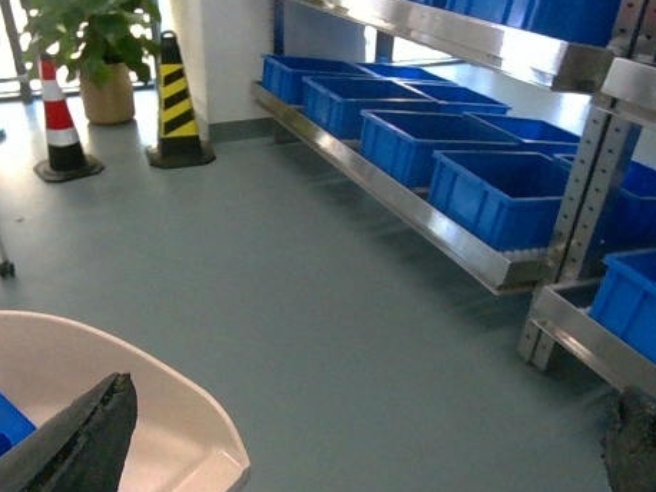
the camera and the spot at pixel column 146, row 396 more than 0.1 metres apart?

Yes

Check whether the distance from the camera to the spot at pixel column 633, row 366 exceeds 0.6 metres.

Yes

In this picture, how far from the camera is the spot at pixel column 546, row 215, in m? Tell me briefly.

Roughly 1.56 metres from the viewpoint.

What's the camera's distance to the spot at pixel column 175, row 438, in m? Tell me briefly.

Around 0.28 metres.

